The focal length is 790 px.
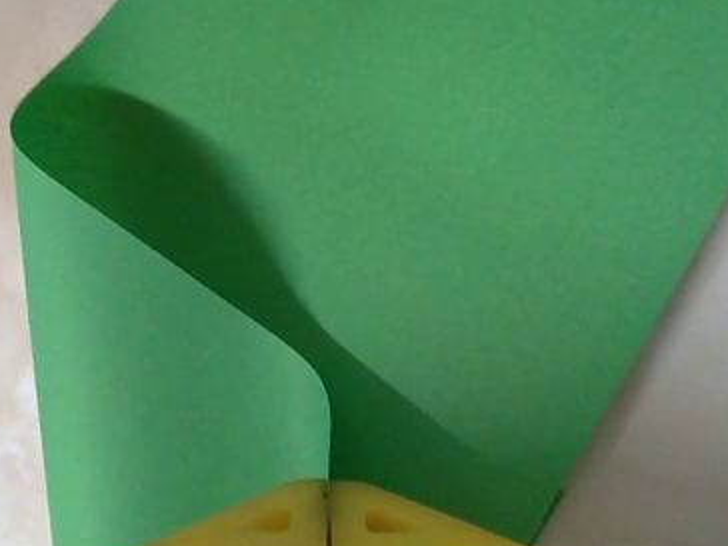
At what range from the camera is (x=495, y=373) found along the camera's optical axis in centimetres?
9.5

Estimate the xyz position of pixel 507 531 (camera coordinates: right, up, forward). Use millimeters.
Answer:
(16, -29, 93)

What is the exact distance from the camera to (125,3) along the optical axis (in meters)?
0.123

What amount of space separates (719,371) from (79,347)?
0.283 ft

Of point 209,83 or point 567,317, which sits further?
point 209,83

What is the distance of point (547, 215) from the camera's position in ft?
0.307

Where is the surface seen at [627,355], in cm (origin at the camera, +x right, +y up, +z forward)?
(2.9, -0.9, 9.0)

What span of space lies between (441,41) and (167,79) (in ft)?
0.144

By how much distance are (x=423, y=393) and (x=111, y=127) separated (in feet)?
0.213

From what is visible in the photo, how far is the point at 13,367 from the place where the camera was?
131mm

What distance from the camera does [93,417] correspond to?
4.50 inches

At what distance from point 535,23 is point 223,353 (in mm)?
59

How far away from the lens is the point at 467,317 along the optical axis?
9.7 centimetres

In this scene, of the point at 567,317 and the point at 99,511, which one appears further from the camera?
the point at 99,511

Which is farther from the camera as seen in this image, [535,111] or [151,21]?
[151,21]

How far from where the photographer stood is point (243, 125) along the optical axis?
11.2 cm

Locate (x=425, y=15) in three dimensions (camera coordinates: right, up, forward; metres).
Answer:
(0.008, 0.034, 0.102)

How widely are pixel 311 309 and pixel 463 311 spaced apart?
2.1 cm

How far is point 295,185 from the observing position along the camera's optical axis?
0.354ft

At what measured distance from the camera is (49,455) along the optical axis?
122 millimetres
